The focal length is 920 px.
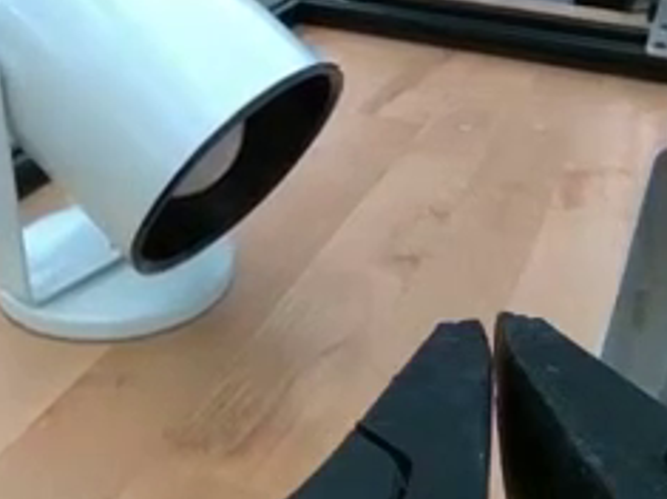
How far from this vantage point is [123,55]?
32.2cm

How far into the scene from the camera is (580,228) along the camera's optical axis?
18.77 inches

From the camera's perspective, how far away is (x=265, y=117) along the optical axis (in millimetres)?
377

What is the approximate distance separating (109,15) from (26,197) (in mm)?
197

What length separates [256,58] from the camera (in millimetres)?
330

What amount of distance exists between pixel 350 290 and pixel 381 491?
0.36 m

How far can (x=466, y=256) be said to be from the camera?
45.2 cm

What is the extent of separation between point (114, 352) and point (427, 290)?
14.0cm

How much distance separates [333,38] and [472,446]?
0.69 m

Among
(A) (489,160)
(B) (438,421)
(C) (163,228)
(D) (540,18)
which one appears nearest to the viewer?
(B) (438,421)

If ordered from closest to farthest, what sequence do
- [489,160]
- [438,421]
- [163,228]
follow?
[438,421], [163,228], [489,160]

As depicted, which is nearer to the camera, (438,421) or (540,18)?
(438,421)

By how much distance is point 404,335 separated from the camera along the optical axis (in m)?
0.40

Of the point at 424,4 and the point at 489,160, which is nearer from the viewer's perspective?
the point at 489,160

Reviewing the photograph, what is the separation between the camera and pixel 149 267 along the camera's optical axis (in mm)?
351

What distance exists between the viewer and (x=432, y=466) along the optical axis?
70 mm

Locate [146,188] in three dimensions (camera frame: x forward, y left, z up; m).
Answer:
(0.320, 0.064, 0.021)

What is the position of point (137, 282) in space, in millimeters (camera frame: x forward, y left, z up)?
(407, 84, -13)

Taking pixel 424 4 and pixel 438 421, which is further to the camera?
pixel 424 4

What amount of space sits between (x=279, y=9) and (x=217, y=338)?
0.43m

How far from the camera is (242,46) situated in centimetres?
33.0

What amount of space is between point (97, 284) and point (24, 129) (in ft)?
0.28

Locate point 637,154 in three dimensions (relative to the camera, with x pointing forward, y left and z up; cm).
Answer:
(55.5, -18.8, 5.9)
